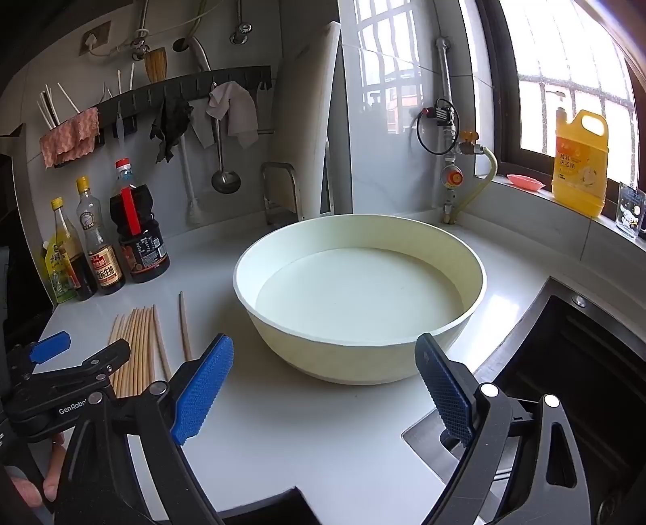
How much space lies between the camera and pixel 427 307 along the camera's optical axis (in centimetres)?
27.6

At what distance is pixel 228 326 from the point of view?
1.011 ft

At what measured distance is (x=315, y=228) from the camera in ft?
1.319

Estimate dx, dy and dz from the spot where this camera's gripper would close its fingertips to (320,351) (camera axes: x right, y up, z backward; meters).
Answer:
(-0.004, -0.020, -0.048)

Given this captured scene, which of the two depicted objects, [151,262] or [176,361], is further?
[151,262]

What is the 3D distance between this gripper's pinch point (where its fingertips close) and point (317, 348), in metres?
0.049

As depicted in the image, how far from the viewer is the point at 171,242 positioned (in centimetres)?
53.9

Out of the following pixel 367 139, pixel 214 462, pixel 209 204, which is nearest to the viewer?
pixel 214 462

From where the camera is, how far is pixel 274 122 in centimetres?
50.5

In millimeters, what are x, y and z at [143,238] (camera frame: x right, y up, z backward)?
(-362, 74, -394)

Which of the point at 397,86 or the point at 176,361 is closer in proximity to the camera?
the point at 176,361

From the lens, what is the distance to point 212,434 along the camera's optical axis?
175 millimetres

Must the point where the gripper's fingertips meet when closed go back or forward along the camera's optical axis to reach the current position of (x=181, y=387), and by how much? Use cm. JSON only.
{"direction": "back", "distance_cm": 5.9}

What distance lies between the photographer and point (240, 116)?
436mm

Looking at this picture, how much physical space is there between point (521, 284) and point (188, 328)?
21.19 inches

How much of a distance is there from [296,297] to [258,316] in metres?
0.121

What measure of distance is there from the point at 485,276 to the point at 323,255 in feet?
0.838

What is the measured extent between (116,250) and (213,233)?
268 mm

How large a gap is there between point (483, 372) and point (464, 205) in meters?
0.451

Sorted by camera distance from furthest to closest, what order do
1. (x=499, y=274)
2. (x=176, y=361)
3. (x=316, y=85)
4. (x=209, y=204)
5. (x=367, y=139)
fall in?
(x=209, y=204)
(x=367, y=139)
(x=499, y=274)
(x=316, y=85)
(x=176, y=361)

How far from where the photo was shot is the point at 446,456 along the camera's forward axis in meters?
0.143

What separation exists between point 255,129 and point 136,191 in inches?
11.39

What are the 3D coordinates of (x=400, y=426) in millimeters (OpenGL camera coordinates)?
(65, -131, -177)

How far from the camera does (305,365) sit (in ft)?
0.667

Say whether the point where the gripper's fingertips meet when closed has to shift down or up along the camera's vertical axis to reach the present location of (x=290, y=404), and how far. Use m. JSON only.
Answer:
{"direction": "down", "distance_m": 0.084}

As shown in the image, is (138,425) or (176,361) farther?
(176,361)

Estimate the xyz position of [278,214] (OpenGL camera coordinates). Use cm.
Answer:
(-12.5, 16.5, -65.1)
